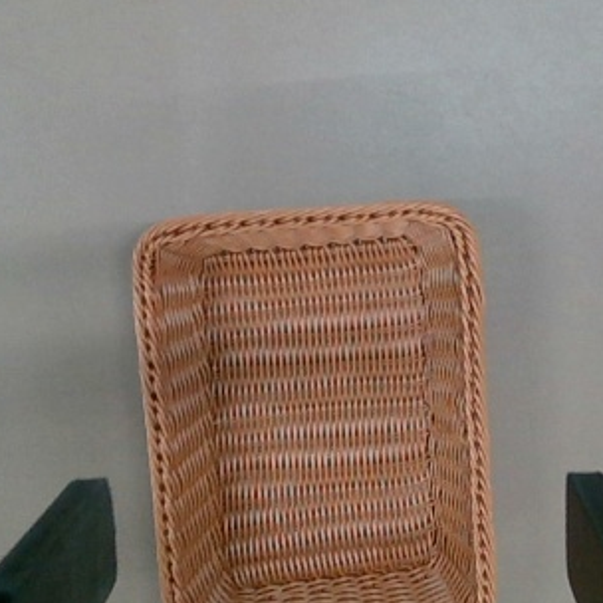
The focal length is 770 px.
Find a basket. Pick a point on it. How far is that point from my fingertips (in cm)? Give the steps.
Where the fingertips would meet: at (341, 488), depth ~ 16.4 cm
Basket: at (310, 336), depth ~ 60.6 cm
Ahead = object depth - fingertip depth = 60.6 - 16.4 = 44.2 cm
Right of the fingertips ~ -5.3 cm
Down from the fingertips ~ 4.0 cm
Distance = sqrt(ahead**2 + right**2 + down**2) = sqrt(44.2**2 + (-5.3)**2 + 4.0**2) = 44.7 cm
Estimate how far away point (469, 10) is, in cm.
59.0
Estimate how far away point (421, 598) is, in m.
0.604
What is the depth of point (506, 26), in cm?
59.1
